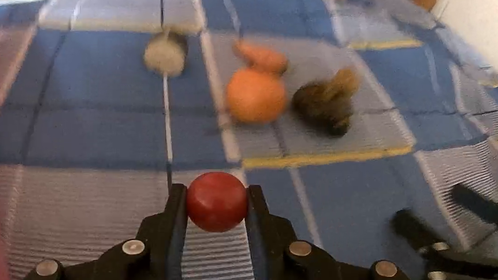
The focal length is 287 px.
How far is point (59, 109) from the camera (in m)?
0.180
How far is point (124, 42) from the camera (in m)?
0.241
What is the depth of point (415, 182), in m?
0.187
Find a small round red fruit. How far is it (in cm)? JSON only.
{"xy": [217, 202], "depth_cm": 10.5}
